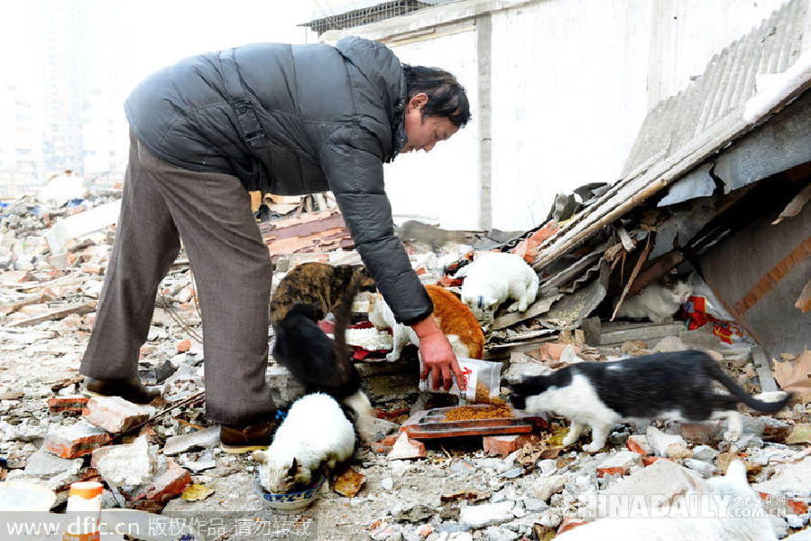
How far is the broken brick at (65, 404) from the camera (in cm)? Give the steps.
Edges: (47, 403), (87, 403)
Actual size ≈ 23.8 cm
Size in pixels = 87 − 47 = 40 px
Focal length ≈ 600 px
Distance = focal length × actual size ÷ size in pixels = 600 × 23.8 ÷ 40 = 357.0 cm
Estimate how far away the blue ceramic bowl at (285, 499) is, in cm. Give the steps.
Edges: (254, 486), (325, 481)
Actual size ≈ 31.2 cm
Size in pixels = √((325 − 254)² + (486 − 481)²) = 71 px
Distance = focal length × actual size ÷ size in pixels = 600 × 31.2 ÷ 71 = 263.7 cm
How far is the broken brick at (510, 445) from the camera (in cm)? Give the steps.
Edges: (482, 442), (538, 440)
Actual size ≈ 28.7 cm
Size in pixels = √((538 − 482)² + (442 − 440)²) = 56 px
Distance = focal length × actual size ÷ size in pixels = 600 × 28.7 ÷ 56 = 307.5 cm
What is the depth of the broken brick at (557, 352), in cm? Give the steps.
Edges: (539, 350), (578, 350)
Actual size ≈ 28.4 cm
Size in pixels = 578 − 539 = 39 px
Distance = focal length × actual size ÷ size in pixels = 600 × 28.4 ÷ 39 = 436.9 cm
